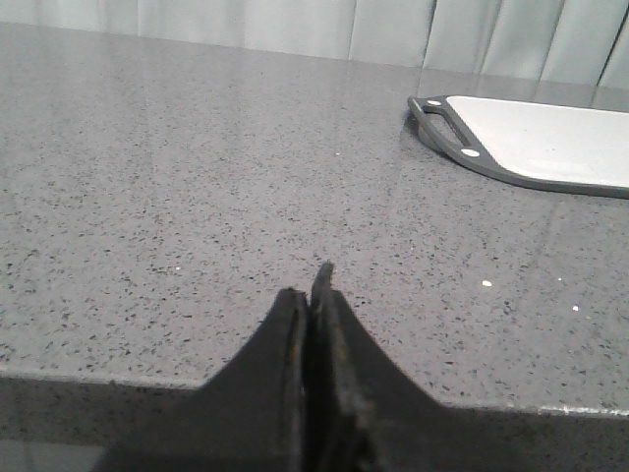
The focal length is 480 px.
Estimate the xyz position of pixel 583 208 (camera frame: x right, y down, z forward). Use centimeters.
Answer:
(19.1, -0.4, 34.7)

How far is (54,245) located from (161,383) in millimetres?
110

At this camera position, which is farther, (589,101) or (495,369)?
(589,101)

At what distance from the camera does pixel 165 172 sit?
329 millimetres

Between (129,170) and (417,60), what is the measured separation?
1.773 ft

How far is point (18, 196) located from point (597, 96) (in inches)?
28.34

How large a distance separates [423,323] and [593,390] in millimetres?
71

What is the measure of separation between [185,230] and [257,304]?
0.241 ft

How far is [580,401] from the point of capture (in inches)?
7.46

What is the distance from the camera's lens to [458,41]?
0.73m

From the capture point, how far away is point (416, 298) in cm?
23.5

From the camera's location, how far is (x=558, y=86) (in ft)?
2.38

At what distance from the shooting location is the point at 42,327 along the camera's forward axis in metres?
0.19

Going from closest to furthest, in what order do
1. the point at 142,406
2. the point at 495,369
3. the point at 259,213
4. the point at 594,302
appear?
the point at 142,406 < the point at 495,369 < the point at 594,302 < the point at 259,213

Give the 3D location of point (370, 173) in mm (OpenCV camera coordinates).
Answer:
(41, -31, 364)

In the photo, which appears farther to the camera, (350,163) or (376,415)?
(350,163)

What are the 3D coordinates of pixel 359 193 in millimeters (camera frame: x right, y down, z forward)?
(30, -14, 331)

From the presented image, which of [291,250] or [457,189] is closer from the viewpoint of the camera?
[291,250]

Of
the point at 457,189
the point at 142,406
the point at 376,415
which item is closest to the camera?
the point at 376,415

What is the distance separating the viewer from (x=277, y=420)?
0.06m

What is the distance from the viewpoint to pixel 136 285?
0.22 metres

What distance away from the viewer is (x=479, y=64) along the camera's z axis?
0.74 m

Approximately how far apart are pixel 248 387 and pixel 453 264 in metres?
0.21
